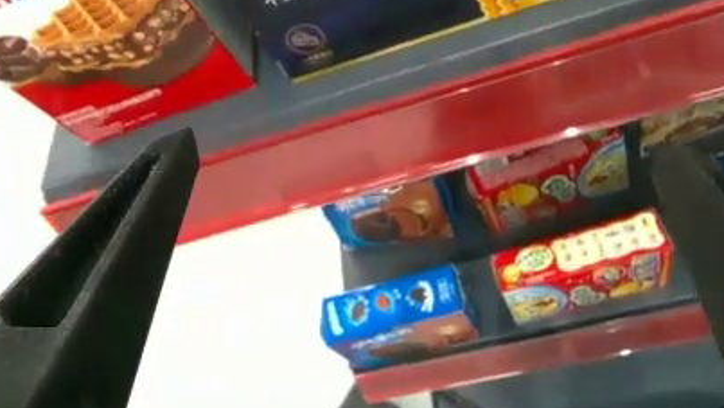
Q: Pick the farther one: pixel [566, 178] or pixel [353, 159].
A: Pixel [566, 178]
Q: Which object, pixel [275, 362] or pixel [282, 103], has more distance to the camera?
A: Pixel [275, 362]
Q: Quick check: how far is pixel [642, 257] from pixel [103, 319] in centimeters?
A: 41.4 cm
